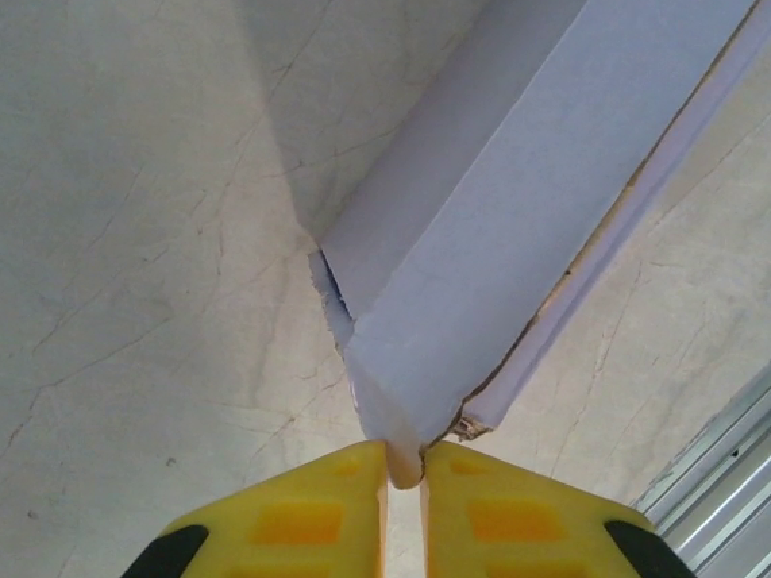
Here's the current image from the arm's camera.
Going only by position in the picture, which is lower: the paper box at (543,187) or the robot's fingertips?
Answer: The robot's fingertips
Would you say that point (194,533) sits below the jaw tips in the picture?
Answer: Yes
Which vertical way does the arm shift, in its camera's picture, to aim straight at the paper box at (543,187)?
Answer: Up
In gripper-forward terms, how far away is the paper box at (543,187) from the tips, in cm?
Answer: 2.5 centimeters
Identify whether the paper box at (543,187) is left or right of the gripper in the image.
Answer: Right
